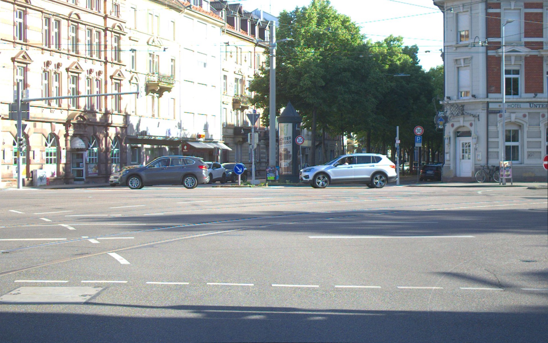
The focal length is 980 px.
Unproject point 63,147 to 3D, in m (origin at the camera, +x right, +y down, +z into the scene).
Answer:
(-14.24, -1.39, 66.74)

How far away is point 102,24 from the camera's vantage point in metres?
71.6

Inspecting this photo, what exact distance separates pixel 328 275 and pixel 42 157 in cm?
5356

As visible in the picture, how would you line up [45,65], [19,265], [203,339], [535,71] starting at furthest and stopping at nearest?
[45,65] → [535,71] → [19,265] → [203,339]

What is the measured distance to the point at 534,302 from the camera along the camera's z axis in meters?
10.0

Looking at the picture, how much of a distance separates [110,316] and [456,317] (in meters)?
3.16

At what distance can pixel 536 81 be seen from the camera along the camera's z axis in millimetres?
57492

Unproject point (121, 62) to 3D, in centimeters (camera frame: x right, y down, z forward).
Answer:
(-1145, -797, 7429)

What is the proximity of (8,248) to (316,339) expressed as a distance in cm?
798

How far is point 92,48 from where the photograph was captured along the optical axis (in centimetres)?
7019

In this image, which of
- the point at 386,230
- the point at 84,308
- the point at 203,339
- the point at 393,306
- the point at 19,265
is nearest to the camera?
the point at 203,339

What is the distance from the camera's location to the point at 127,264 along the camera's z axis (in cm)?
1264

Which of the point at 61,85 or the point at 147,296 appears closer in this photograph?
the point at 147,296

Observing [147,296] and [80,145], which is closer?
[147,296]

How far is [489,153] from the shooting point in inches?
2267

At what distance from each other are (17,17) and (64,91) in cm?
757

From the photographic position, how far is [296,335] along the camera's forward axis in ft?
26.8

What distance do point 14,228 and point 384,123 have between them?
203ft

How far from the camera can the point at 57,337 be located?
305 inches

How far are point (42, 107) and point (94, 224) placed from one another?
4553 cm

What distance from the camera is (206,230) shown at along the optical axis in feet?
59.7

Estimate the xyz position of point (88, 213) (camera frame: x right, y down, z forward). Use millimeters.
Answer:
(-4433, 1088, 23556)
